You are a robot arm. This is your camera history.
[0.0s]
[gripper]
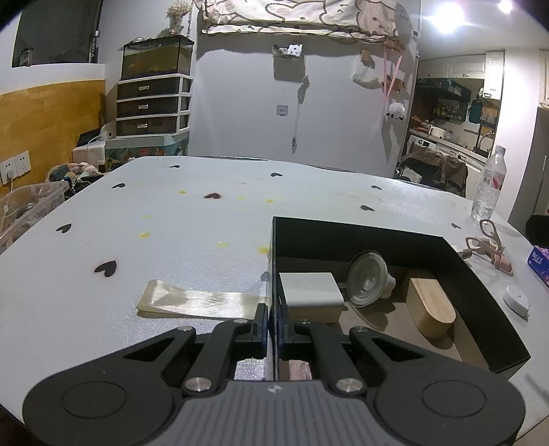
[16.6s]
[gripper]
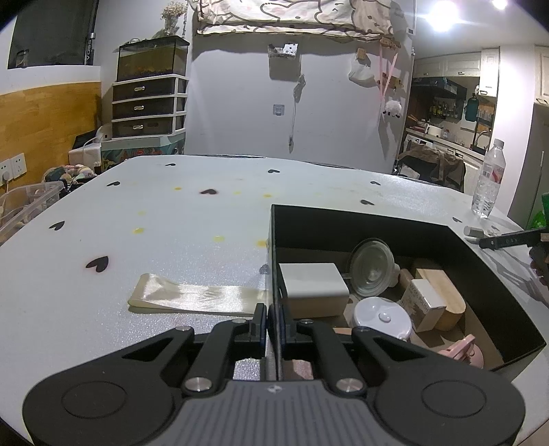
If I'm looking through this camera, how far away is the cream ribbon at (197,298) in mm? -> Approximately 209mm
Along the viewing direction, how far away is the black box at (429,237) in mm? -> Approximately 241mm
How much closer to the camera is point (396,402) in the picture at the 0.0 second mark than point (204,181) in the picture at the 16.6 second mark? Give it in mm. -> 422mm
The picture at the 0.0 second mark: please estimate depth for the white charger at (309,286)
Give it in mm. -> Approximately 218mm
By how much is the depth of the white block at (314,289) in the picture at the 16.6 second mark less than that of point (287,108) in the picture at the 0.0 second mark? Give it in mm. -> 942mm
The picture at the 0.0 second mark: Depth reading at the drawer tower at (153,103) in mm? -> Approximately 905mm
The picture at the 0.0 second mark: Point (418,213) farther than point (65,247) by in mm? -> Approximately 236mm
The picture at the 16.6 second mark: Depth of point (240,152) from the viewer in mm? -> Approximately 1242mm
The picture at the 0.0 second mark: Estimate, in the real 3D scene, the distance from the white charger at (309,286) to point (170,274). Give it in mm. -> Approximately 145mm
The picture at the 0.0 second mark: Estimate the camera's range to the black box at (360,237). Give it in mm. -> Approximately 247mm
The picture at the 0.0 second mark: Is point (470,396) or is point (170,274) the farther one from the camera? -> Point (170,274)
